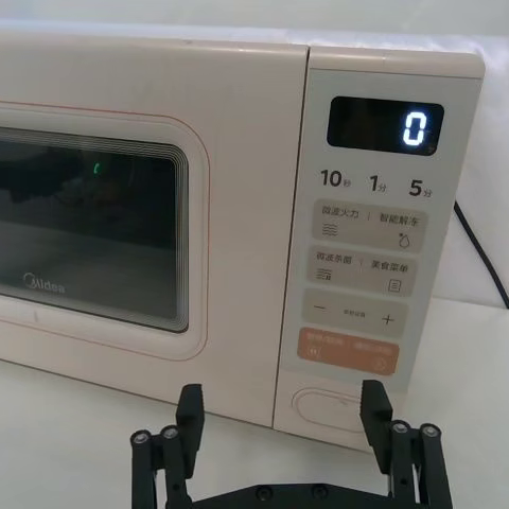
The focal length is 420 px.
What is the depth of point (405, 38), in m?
0.43
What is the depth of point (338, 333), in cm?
24.4
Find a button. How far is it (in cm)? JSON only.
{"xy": [336, 405], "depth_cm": 26.3}
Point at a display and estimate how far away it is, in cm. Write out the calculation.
Pixel: (385, 126)
Edge pixels: (329, 120), (440, 130)
Span in the image = √((440 − 329)² + (130 − 120)²) = 111 px
Real span ≈ 5.2 cm
Distance = focal length × real span / span in the image = 420 × 5.2 / 111 = 19.7 cm
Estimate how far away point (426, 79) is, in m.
0.19
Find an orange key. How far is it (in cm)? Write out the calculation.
Pixel: (348, 348)
Edge pixels: (298, 342), (397, 360)
Span in the image = √((397 − 298)² + (360 − 342)²) = 101 px
Real span ≈ 5.8 cm
Distance = focal length × real span / span in the image = 420 × 5.8 / 101 = 24.1 cm
